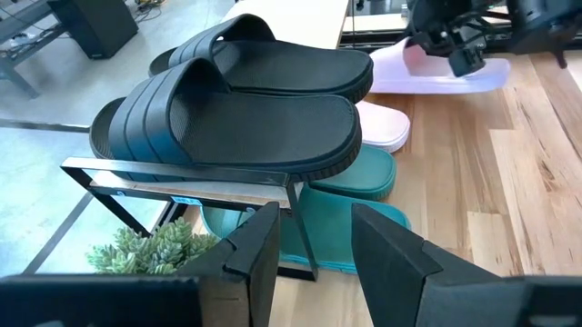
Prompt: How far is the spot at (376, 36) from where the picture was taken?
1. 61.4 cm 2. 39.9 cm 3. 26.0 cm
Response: 1. 61.4 cm

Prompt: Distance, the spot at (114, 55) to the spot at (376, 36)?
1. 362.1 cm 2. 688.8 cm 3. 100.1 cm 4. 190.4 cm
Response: 1. 362.1 cm

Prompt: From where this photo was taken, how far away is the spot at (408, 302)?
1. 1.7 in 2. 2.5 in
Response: 2. 2.5 in

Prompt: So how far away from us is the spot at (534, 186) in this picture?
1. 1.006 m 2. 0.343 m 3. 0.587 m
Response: 2. 0.343 m

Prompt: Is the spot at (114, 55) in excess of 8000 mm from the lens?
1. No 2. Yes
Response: 1. No

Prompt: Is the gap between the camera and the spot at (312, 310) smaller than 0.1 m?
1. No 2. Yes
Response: 1. No

